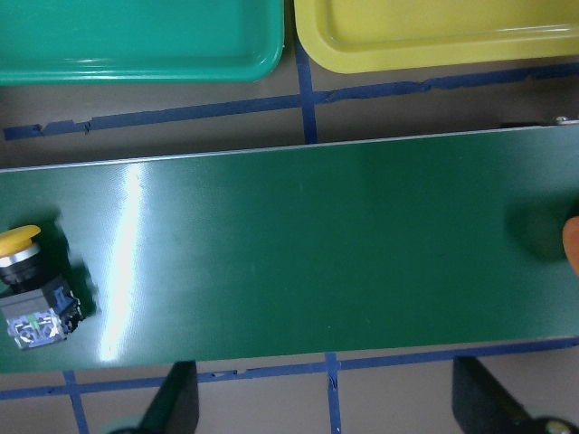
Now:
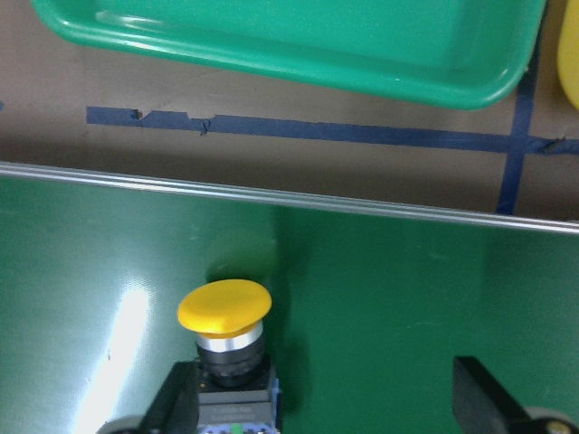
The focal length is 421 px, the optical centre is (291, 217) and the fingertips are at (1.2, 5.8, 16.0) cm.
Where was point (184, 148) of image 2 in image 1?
[72, 145]
